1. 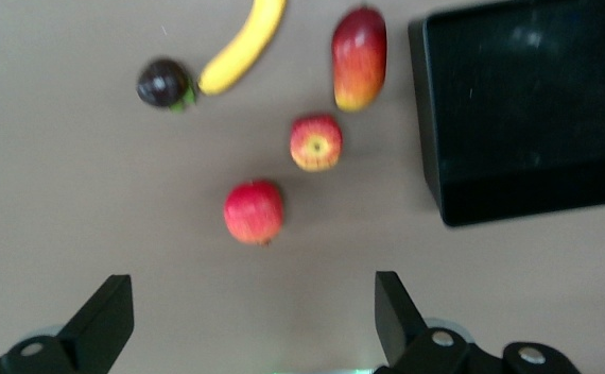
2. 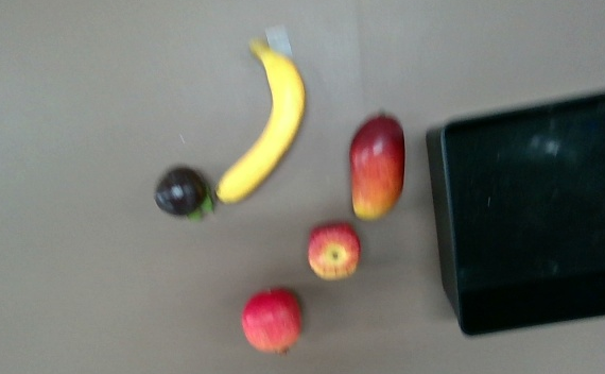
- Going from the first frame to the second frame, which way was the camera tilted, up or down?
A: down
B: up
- B: up
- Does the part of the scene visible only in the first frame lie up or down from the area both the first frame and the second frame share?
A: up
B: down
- B: down
